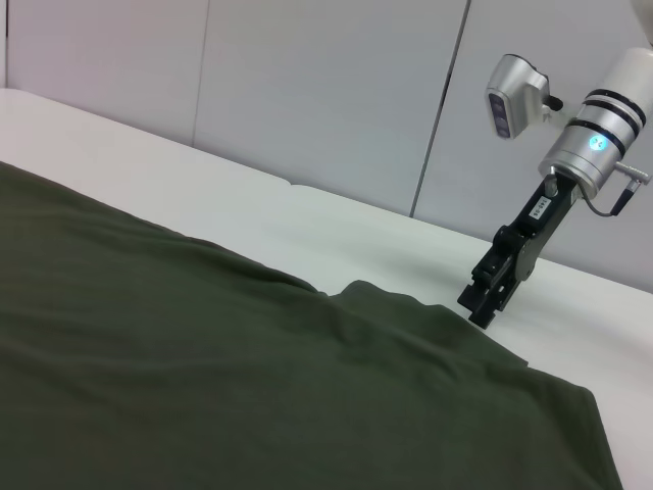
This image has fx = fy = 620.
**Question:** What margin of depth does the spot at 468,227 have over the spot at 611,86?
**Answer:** Around 32.2cm.

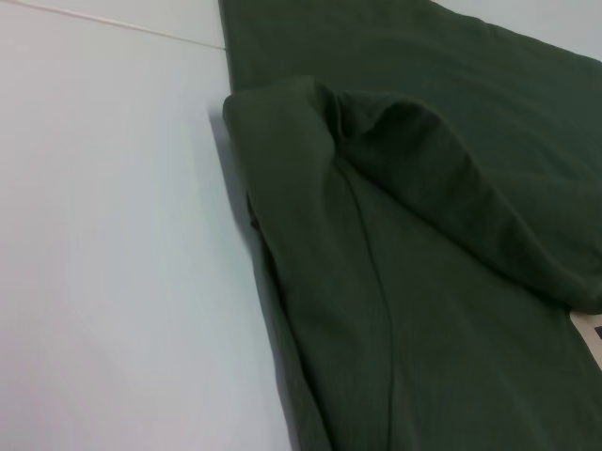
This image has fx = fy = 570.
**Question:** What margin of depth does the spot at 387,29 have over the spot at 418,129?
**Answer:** Around 13.0cm.

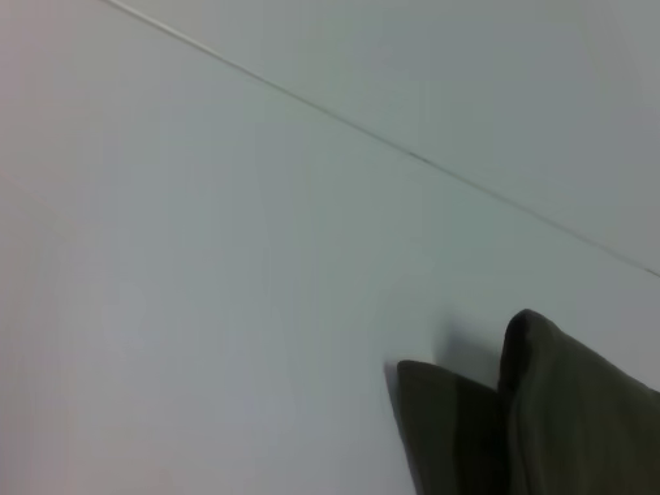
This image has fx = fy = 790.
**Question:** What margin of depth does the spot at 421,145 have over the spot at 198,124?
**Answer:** Around 7.4cm.

